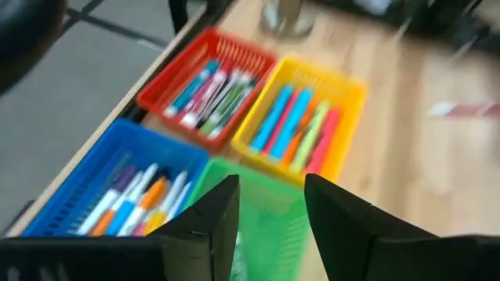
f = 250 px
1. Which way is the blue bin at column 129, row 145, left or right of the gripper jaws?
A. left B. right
A
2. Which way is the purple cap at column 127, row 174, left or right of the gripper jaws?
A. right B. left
B
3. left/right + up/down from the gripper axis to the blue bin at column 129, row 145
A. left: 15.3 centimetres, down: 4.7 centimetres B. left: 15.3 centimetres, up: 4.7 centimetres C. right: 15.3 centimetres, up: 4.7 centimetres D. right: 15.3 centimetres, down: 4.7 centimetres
A
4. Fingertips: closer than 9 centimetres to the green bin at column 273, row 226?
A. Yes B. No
B
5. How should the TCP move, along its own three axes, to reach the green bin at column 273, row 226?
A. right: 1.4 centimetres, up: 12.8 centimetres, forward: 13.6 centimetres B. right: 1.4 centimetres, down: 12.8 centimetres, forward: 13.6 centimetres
B
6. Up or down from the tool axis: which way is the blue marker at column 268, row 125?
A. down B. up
A
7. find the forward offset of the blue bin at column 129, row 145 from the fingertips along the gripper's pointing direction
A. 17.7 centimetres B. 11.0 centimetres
A
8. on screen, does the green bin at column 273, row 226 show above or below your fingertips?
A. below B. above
A
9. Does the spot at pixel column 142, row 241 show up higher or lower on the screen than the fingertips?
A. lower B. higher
A
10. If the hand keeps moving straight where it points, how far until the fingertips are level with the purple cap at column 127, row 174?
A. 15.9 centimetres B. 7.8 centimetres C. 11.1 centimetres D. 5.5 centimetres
A
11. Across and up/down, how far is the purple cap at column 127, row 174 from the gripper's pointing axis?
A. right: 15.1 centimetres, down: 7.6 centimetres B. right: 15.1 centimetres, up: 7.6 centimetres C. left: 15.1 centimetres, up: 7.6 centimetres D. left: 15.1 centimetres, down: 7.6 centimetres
D
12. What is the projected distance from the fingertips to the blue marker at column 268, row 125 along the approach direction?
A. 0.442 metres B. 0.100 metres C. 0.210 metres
C
